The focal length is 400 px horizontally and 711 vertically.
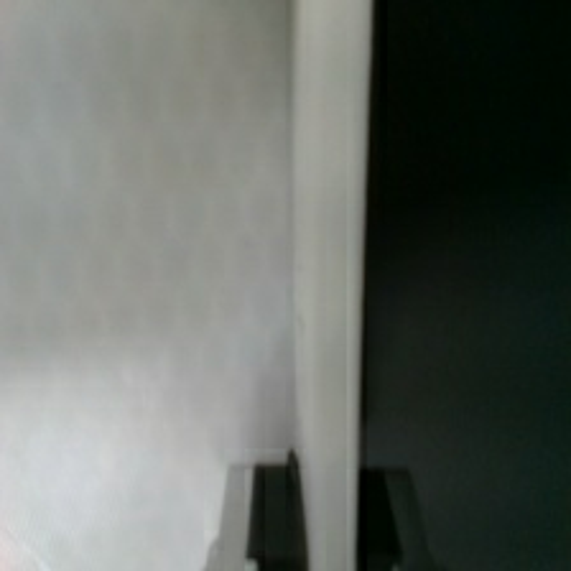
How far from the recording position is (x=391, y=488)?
0.103 meters
